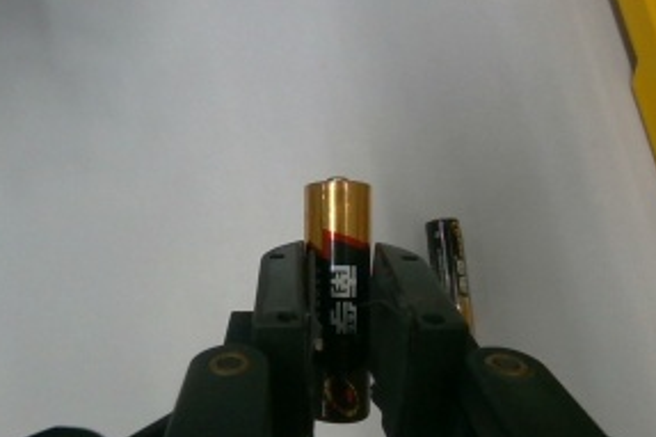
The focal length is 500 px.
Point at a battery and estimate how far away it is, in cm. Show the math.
Position in the image: (334, 197)
Edges: (337, 177), (337, 422)
Apparent span = 422 - 177 = 245 px
True span ≈ 4.9 cm
Depth = focal length · true span / apparent span = 500 · 4.9 / 245 = 10.0 cm
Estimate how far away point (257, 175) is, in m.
0.228
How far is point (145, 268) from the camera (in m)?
0.224
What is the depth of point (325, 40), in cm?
23.4
